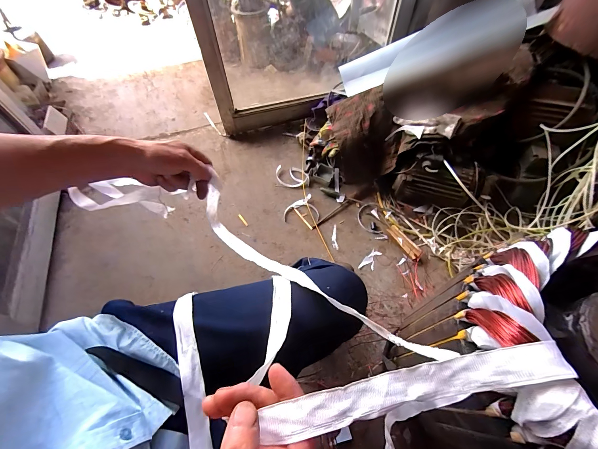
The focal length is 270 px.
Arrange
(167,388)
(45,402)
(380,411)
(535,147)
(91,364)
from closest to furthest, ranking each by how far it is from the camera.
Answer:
(380,411)
(45,402)
(91,364)
(167,388)
(535,147)

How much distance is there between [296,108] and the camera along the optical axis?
46.68 inches

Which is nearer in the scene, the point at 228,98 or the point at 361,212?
the point at 361,212

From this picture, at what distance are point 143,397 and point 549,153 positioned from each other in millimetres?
1134

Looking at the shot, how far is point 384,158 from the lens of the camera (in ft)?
3.14

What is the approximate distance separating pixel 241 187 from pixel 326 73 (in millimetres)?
790

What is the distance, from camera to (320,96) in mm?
1179

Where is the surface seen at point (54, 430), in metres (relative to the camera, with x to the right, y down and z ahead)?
(-0.215, 0.180, 0.239)

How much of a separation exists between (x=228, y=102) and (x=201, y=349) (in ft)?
3.46

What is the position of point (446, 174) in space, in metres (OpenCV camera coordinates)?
(0.476, -0.161, 0.879)

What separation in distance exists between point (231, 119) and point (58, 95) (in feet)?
3.39

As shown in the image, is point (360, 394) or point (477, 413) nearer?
point (360, 394)

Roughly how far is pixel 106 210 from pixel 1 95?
0.46 metres

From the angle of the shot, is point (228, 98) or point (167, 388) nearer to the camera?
point (167, 388)

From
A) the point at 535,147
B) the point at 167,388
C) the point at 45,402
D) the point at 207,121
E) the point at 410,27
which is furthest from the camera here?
the point at 207,121

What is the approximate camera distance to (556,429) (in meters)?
0.19

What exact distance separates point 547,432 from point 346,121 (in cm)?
87.4

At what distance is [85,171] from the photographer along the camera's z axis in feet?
1.24

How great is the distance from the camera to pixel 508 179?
0.88 meters

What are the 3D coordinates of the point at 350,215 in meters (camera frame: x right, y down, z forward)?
(0.189, -0.034, 1.008)

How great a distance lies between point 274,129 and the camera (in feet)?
4.06

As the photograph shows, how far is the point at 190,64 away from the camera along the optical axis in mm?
1542

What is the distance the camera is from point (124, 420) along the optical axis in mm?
272
